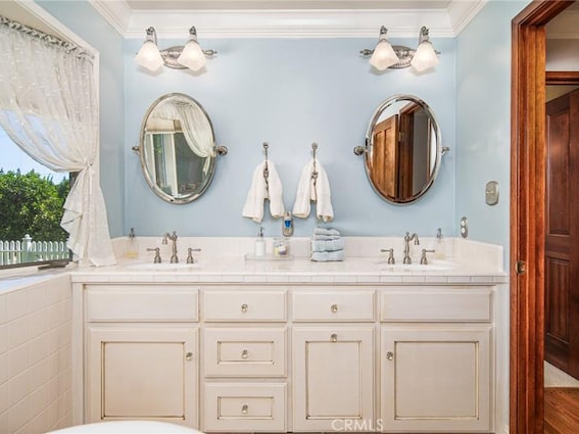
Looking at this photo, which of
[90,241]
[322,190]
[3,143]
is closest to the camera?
[3,143]

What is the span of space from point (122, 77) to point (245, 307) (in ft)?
5.53

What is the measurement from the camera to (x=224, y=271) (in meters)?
1.76

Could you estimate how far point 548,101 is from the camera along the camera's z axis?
267cm

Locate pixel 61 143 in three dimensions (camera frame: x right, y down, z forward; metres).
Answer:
(-1.09, -0.35, 1.70)

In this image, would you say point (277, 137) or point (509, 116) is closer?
point (509, 116)

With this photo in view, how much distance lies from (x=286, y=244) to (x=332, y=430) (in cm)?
104

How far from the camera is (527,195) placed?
1.61 metres

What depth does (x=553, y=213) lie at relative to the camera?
2577mm

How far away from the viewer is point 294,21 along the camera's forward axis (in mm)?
2242

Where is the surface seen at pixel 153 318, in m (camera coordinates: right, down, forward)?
(-0.67, 0.50, 1.75)

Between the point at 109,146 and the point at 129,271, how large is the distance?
2.71ft

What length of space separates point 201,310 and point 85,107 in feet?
4.01

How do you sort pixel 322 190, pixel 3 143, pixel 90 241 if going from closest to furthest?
pixel 3 143, pixel 90 241, pixel 322 190

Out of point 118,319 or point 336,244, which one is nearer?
point 118,319

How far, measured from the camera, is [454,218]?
2.31 m

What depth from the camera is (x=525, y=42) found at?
1615mm

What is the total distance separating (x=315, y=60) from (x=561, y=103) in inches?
70.7

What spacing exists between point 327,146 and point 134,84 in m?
1.32

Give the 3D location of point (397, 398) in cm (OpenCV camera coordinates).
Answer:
(53, 90, 175)

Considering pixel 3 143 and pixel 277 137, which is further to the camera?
pixel 277 137

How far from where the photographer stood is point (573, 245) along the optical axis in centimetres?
243

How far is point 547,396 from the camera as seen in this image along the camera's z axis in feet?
7.34
